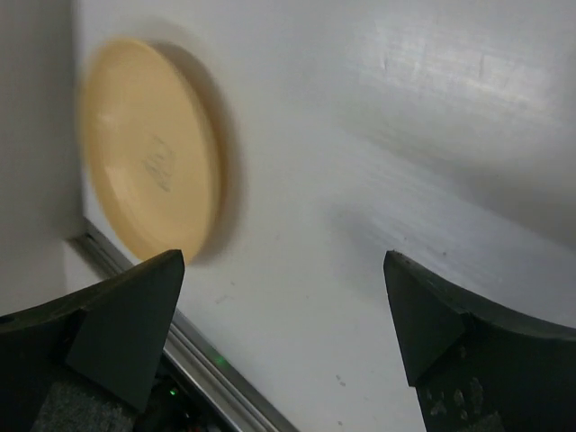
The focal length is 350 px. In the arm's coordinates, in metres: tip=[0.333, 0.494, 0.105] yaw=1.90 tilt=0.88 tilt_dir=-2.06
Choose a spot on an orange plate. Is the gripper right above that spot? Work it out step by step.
Orange plate: pixel (150, 152)
Going straight down, the gripper lands at: (368, 219)
Offset right in the image ≈ -0.214 m
Offset up in the image ≈ 0.027 m
Image right, in the arm's axes = (cos(yaw), sin(yaw)) = (cos(1.90), sin(1.90)) = (-0.323, 0.946)
Image up, in the arm's axes = (-sin(yaw), cos(yaw)) = (-0.946, -0.323)
Move = offset right · image right + offset up · image up = -0.214 · (-0.323, 0.946) + 0.027 · (-0.946, -0.323) = (0.044, -0.211) m
Target = tip + move = (0.333, 0.494) + (0.044, -0.211) = (0.377, 0.283) m
Distance to move = √(0.044² + (-0.211)²) = 0.216 m
Lined up (within 0.02 m)? 0.216 ≥ 0.02, so no
